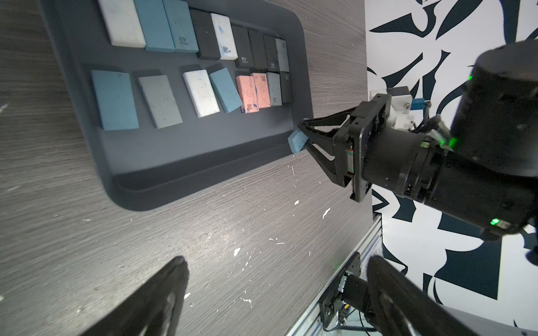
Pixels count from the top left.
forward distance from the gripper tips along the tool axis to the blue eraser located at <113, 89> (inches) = 4
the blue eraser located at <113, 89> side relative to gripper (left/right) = left
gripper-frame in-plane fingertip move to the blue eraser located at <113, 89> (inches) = left: 5, then up: 3
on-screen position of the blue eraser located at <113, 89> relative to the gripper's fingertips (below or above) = above
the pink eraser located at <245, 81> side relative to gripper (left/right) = left
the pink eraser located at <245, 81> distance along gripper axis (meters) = 0.20
